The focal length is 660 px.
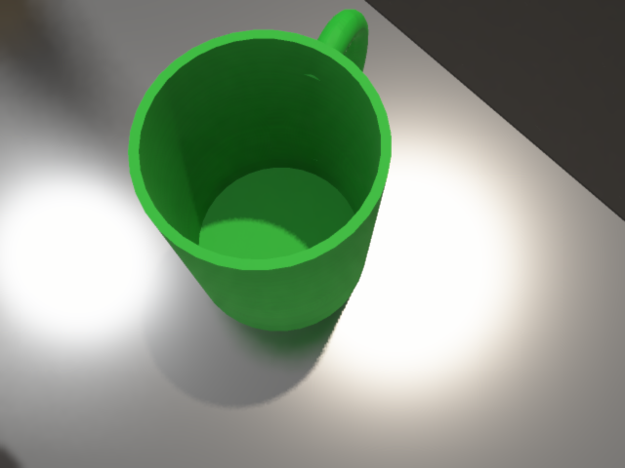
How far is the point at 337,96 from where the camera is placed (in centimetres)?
21.0

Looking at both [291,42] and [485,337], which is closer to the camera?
[291,42]

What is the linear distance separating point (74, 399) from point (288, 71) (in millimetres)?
155

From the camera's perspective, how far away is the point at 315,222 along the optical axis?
0.916 ft

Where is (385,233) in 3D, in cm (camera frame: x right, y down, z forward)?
(3.1, 0.0, 28.2)

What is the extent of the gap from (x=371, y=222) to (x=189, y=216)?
9.0cm

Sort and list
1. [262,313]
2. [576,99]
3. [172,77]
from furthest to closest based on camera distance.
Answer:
[576,99] > [262,313] > [172,77]

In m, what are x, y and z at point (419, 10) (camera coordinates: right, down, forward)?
(0.169, -0.355, 1.045)

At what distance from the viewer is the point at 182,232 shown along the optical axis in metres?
0.239

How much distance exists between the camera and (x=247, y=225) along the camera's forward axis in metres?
0.279

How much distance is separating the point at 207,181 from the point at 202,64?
0.236 feet

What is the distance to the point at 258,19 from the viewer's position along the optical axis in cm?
31.4

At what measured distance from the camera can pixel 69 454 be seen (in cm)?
25.6

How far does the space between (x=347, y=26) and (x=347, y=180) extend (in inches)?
2.69

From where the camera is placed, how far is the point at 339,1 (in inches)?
12.48

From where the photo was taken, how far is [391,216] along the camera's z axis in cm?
28.4

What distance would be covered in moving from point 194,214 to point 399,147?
96 millimetres

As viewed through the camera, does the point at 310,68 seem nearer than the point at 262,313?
Yes

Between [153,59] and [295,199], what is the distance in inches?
3.85

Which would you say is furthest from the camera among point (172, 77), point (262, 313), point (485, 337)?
point (485, 337)

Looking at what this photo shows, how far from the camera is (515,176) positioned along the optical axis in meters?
0.289

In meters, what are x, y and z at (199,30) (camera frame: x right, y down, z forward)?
(-0.053, -0.096, 0.313)
